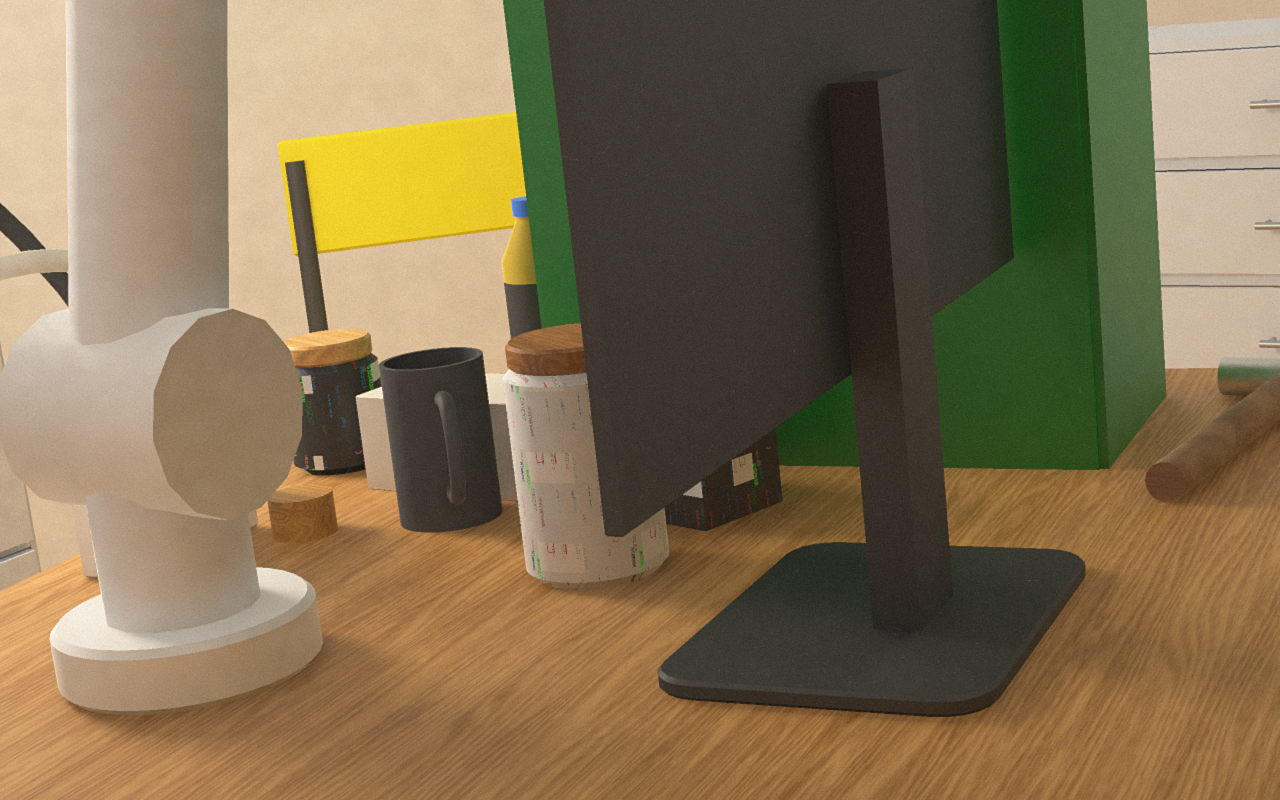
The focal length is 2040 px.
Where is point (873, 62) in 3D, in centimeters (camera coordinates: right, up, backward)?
(11.7, 16.9, -101.8)

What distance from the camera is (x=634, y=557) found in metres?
1.153

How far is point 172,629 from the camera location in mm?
1049

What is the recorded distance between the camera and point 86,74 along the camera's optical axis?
3.352ft

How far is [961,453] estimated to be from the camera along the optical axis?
4.323 ft

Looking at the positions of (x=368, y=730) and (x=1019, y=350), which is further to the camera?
(x=1019, y=350)

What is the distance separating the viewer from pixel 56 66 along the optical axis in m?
3.782

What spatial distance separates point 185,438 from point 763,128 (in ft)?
1.092

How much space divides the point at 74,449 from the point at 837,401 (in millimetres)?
524

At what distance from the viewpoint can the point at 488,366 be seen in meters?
4.052

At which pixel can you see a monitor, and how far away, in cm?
[787,294], 91.2 cm

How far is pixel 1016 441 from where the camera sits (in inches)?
51.18

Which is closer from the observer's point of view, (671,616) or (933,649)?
(933,649)

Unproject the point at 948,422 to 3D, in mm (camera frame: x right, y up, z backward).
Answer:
(199, -15, -1316)

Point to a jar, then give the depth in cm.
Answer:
(333, 398), 146.2 cm

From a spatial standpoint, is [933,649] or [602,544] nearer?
[933,649]

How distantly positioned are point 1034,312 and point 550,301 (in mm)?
341

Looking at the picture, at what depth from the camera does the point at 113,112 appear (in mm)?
1016

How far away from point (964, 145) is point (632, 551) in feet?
0.979
